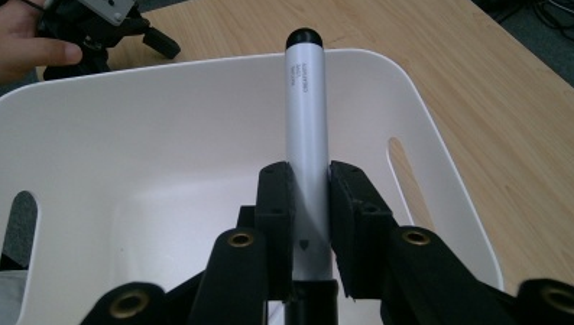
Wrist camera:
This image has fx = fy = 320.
depth from camera for the spot at (405, 296)
[inches] 2.5 in
Need depth of the spot at (109, 200) from the camera. [inches] 10.9 in
Find the real distance, not the image one, between the spot at (86, 119) and the spot at (65, 35). [inches] 4.9 in
From the spot at (418, 111), how far is the spot at (109, 200)? [inches] 10.3 in
Order the spot at (418, 111) and the spot at (524, 217) by distance to the camera: which is closest? the spot at (418, 111)
